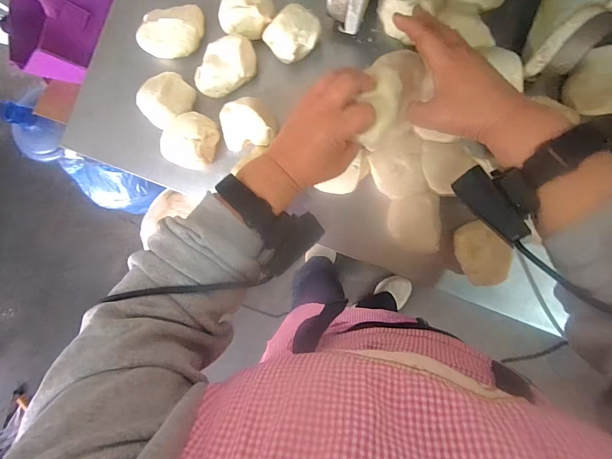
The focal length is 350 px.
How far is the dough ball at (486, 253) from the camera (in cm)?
39.4
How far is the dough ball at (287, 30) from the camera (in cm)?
45.1
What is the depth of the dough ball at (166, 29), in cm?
48.6
